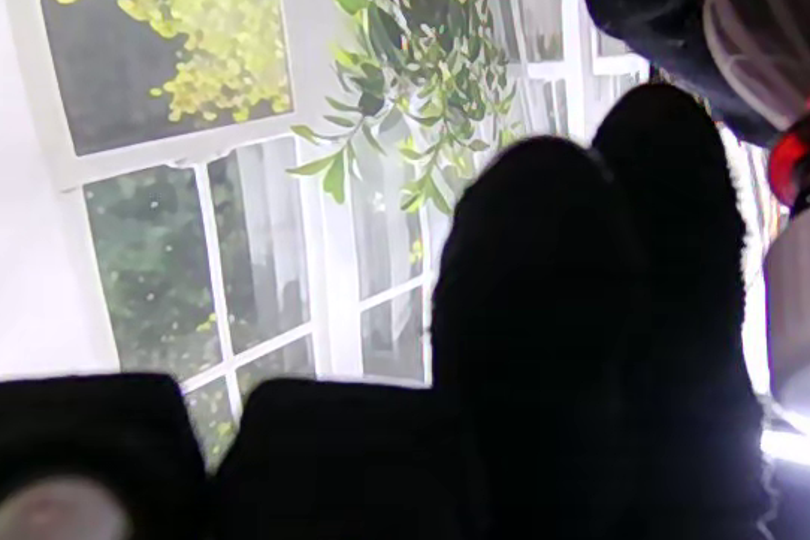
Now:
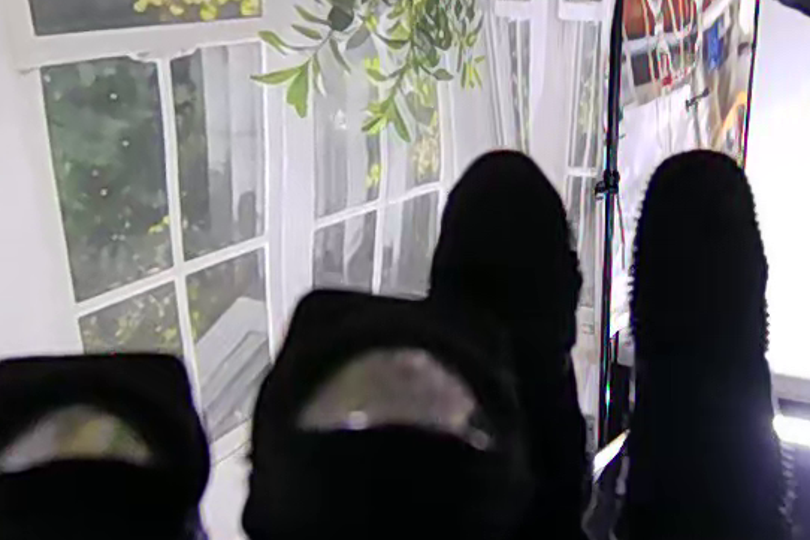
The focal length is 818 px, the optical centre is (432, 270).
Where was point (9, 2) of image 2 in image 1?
[49, 128]
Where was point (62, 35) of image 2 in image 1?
[101, 153]
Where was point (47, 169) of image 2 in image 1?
[94, 281]
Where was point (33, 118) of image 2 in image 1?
[78, 234]
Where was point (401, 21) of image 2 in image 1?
[432, 99]
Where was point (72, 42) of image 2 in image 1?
[111, 158]
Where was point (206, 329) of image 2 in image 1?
hidden
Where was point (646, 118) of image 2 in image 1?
hidden
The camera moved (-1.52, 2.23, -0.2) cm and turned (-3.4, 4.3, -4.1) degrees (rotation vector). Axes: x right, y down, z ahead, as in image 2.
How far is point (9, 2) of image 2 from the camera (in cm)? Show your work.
In image 1: (49, 128)
Lens distortion: small
With the camera's turn undone = (49, 128) rotated by (3.4, -4.3, 4.1) degrees = (-21, 40)
Shift in y = 40 − 2 = 38 px
Pixels from centre = 40 − 270 = -230 px
Depth = (focal length × move down − pixels from centre × move ahead) ÷ shift = (818 × 2.23 − (-230) × (-0.2)) ÷ 38 = (1824.14 − 46) ÷ 38 = 1778.14 ÷ 38 = 46.8 cm
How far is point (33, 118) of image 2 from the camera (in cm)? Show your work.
In image 1: (78, 234)
Lens distortion: small
With the camera's turn undone = (78, 234) rotated by (3.4, -4.3, 4.1) degrees = (6, 154)
Shift in y = 154 − 118 = 36 px
Pixels from centre = 154 − 270 = -116 px
Depth = (focal length × move down − pixels from centre × move ahead) ÷ shift = (818 × 2.23 − (-116) × (-0.2)) ÷ 36 = (1824.14 − 23.2) ÷ 36 = 1800.94 ÷ 36 = 50.0 cm
